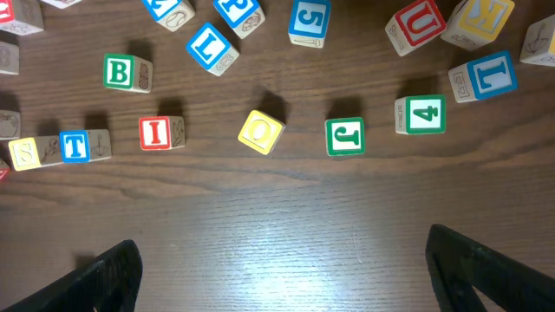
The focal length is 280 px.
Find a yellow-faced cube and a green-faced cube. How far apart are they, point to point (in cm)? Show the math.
Yellow-faced cube: pixel (263, 128), depth ≈ 23.9 cm
Green-faced cube: pixel (421, 113), depth ≈ 22.1 cm
Gap across the image ≈ 12.6 cm
Depth gap = 23.9 − 22.1 = 1.8 cm
Distance = √(gap across the image² + depth gap²) = √(12.6² + 1.8²) = 12.7 cm
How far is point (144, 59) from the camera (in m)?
0.278
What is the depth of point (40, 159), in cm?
27.3
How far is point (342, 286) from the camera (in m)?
0.275
